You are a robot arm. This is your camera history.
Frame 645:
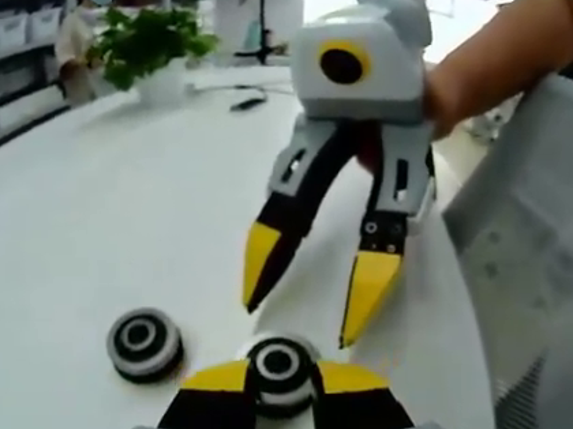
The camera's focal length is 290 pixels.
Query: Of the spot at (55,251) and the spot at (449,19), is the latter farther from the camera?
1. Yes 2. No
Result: 1.
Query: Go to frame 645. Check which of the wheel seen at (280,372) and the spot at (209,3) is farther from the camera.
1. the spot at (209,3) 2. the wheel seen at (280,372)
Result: 1.
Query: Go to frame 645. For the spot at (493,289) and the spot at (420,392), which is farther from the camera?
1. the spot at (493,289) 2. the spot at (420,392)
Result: 1.
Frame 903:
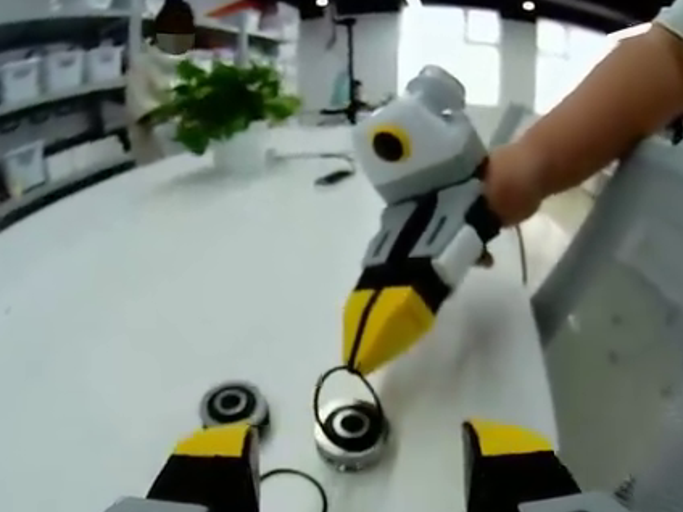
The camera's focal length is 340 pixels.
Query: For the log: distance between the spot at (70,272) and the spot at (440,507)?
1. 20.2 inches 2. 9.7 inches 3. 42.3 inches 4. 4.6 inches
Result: 1.
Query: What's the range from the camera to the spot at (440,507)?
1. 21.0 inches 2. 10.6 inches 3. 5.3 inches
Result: 3.
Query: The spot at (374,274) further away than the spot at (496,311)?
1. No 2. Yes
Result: 1.
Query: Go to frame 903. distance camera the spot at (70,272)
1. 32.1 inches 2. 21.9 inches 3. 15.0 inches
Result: 3.
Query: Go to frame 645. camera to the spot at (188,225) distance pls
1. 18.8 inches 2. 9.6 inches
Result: 2.
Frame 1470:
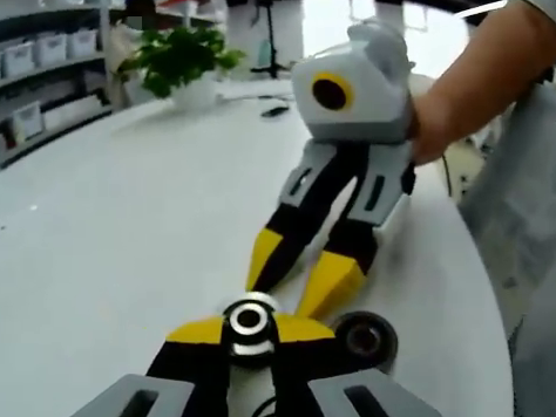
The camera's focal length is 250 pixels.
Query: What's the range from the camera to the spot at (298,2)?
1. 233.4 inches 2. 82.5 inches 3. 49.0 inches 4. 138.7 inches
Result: 4.
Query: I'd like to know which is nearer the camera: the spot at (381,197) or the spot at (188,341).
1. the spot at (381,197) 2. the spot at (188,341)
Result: 2.
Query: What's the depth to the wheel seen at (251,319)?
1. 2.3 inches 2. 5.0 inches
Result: 2.
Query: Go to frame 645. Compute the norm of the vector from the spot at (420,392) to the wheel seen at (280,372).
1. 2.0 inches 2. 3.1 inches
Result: 2.
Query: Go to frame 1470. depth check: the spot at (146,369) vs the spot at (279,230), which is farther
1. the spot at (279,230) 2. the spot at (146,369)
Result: 1.
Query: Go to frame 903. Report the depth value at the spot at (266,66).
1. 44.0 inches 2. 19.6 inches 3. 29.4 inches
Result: 3.
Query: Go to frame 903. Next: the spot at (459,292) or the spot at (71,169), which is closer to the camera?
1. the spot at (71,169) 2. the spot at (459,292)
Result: 2.
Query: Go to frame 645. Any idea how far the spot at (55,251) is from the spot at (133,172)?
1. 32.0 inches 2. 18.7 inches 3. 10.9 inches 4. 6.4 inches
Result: 4.
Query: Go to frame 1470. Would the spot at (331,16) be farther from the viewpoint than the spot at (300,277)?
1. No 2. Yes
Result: 2.
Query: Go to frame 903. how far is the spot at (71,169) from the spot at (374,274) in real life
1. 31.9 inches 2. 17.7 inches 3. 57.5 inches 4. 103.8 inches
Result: 4.
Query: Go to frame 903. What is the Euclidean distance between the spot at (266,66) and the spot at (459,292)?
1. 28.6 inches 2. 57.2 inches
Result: 1.
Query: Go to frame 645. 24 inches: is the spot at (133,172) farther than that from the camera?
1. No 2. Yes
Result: 1.
